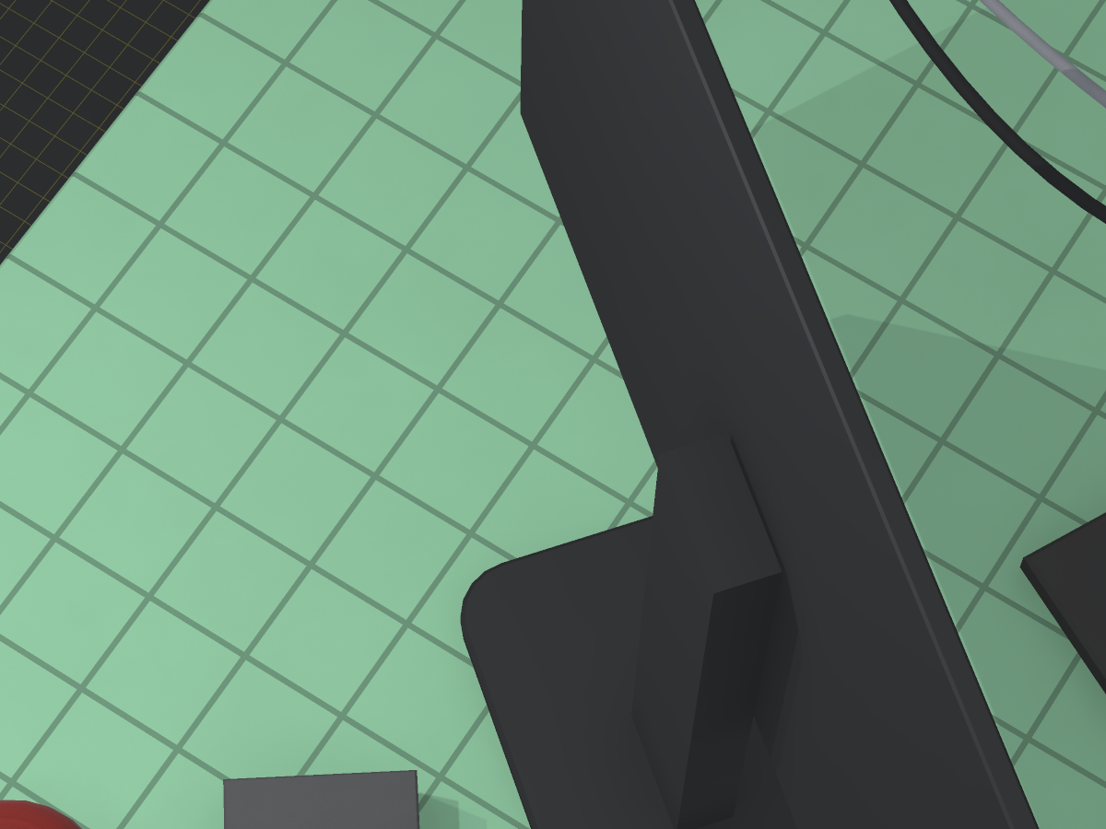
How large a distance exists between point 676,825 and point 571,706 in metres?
0.069

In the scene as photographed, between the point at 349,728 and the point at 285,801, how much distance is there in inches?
2.24

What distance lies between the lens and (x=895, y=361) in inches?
62.30

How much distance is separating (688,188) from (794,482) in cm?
10.6

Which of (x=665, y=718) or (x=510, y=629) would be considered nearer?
(x=665, y=718)

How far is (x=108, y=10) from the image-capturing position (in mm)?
2480

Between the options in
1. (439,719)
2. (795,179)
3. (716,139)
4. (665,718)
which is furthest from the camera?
(795,179)

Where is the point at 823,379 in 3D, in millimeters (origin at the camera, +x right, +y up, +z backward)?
(82, 11, -1099)

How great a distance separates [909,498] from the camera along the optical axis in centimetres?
155.6

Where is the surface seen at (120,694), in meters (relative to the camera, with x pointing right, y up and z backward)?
(-0.181, -0.117, -1.513)

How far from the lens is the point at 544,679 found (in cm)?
150.8

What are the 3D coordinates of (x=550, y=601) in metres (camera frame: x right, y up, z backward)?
(-0.001, -0.079, -1.523)

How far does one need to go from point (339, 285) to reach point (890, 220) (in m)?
0.247

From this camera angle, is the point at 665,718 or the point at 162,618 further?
the point at 162,618

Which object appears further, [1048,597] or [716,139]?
[1048,597]

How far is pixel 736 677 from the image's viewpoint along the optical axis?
1325mm

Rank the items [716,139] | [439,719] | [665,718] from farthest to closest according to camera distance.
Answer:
[439,719] → [665,718] → [716,139]

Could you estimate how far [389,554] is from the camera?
1.541 meters

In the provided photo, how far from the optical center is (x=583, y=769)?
149.2cm

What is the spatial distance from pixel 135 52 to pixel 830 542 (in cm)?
139.2

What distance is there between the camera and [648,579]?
1.358m

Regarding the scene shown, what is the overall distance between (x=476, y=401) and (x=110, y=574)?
175 mm

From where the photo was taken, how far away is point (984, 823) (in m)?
1.067
